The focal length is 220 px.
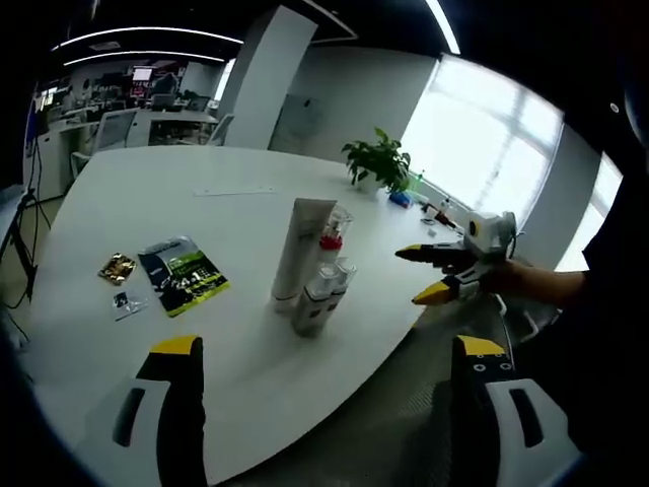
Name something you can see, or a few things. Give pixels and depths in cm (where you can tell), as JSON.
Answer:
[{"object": "red collar", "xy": [331, 240], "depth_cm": 29.3}, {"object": "tall white tube", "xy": [299, 254], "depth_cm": 26.6}, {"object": "potted plant", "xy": [377, 162], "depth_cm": 102.7}, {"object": "green leaflet", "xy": [183, 277], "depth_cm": 28.5}, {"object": "white table", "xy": [122, 204]}]

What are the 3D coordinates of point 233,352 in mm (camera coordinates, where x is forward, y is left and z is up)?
(232, 123, -141)

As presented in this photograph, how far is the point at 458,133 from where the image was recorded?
192.0 cm

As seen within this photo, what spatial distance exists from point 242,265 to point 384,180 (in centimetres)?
91.9

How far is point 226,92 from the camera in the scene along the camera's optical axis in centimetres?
231.9

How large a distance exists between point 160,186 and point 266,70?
107.76 inches

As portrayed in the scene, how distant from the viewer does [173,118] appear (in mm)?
1584

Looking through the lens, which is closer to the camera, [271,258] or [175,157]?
[271,258]

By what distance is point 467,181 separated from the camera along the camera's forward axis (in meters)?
1.993

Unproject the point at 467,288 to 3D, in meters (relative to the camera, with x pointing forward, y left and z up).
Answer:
(0.241, -0.188, -0.061)

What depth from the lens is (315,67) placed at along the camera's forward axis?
9.498ft

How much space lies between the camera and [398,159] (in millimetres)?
1040

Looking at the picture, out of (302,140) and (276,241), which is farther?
(302,140)

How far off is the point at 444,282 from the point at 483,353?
194 mm

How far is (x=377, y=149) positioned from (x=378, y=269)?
0.731m

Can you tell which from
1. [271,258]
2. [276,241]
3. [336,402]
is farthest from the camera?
[276,241]

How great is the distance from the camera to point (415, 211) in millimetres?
1302

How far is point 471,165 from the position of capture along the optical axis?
1.928 m
